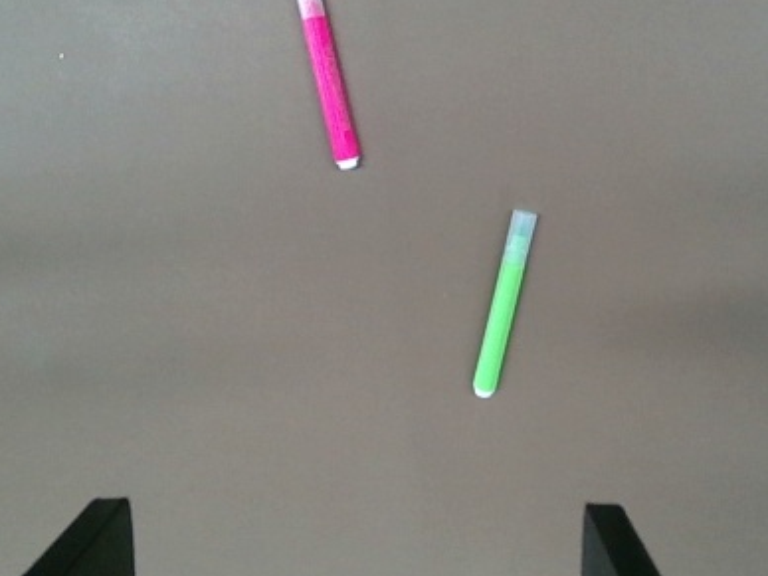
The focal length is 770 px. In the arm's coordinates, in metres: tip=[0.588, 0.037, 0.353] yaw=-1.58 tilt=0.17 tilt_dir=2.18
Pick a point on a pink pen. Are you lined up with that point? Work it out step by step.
Pink pen: pixel (317, 28)
Where the gripper would land: (470, 219)
Offset right in the image ≈ -0.096 m
Offset up in the image ≈ 0.124 m
Image right, in the arm's axes = (cos(yaw), sin(yaw)) = (cos(-1.58), sin(-1.58)) = (-0.009, -1.000)
Image up, in the arm's axes = (-sin(yaw), cos(yaw)) = (1.000, -0.009)
Move = offset right × image right + offset up × image up = -0.096 × (-0.009, -1.000) + 0.124 × (1.000, -0.009) = (0.125, 0.095) m
New position = tip + move = (0.588, 0.037) + (0.125, 0.095) = (0.713, 0.132) m
Length of the move = √(0.125² + 0.095²) = 0.157 m
Lined up (within 0.02 m)? 0.157 ≥ 0.02, so no
